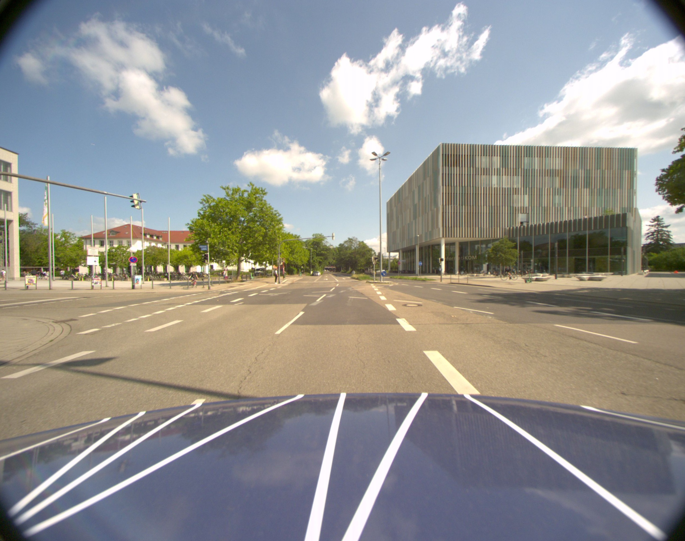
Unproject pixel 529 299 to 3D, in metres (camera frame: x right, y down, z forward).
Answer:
(9.59, 1.37, 12.44)

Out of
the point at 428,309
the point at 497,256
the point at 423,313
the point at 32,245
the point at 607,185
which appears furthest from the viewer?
the point at 32,245

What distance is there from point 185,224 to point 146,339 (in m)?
26.5

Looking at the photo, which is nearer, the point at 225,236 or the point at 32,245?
the point at 225,236

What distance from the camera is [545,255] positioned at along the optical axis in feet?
154

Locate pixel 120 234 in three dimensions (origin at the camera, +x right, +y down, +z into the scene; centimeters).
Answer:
(-6752, -1154, 7270)

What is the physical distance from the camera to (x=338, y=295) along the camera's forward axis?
14893 mm

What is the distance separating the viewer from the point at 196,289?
2211 cm

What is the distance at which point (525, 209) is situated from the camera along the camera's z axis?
5187cm

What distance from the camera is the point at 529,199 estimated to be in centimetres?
5223

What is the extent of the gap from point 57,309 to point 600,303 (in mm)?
25503

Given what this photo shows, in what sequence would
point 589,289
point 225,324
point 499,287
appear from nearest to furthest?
1. point 225,324
2. point 589,289
3. point 499,287

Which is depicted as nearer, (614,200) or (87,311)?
(87,311)

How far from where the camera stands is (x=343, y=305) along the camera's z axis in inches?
429

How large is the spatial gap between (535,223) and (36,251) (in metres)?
121

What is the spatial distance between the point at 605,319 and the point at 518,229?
52.0 meters

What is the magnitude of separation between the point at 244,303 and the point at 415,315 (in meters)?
8.68

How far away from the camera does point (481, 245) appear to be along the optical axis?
183 feet

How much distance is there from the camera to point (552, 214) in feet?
171

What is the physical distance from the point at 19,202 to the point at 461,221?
245ft

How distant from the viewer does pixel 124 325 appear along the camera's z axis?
8.05m

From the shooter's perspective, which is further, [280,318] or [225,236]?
[225,236]

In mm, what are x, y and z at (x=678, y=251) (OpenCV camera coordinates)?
(109304, -7222, 78643)
